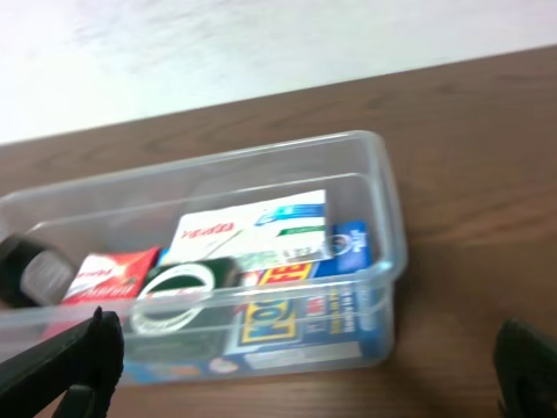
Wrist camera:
| depth to the point at (x=199, y=192) (cm) | 31 |
| estimated depth of the point at (x=181, y=63) (cm) | 58 |
| 3D distance between the point at (x=463, y=337) and the point at (x=476, y=386) (cm) | 3 |
| distance from camera to the point at (x=476, y=386) (cm) | 21 |
| the point at (x=255, y=159) depth (cm) | 28 |
| the point at (x=31, y=202) z distance from camera (cm) | 33 |
| nearer of the point at (x=99, y=55) and the point at (x=463, y=337) | point at (x=463, y=337) |
